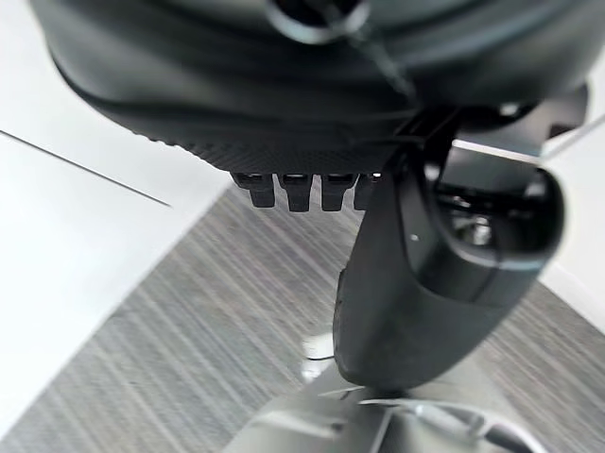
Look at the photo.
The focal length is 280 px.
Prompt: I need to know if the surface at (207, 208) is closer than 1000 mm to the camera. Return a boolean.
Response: true

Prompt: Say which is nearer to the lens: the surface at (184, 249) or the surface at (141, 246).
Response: the surface at (141, 246)

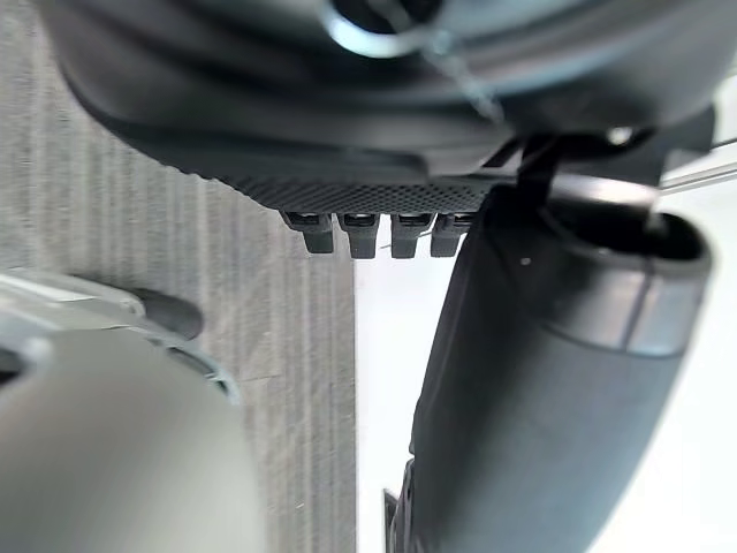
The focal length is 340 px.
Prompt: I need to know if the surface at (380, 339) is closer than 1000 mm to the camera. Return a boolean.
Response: true

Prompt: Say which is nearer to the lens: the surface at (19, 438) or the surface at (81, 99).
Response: the surface at (81, 99)

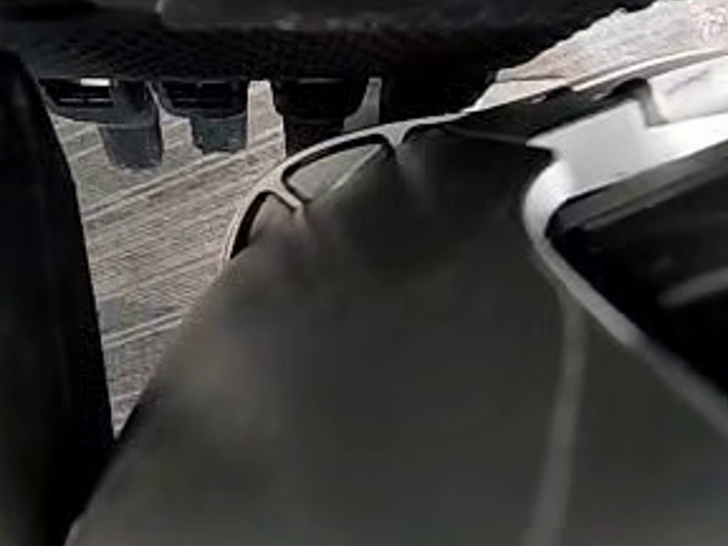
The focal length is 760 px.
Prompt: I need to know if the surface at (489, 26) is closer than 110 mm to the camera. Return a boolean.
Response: true

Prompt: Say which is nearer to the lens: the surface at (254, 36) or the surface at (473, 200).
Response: the surface at (254, 36)

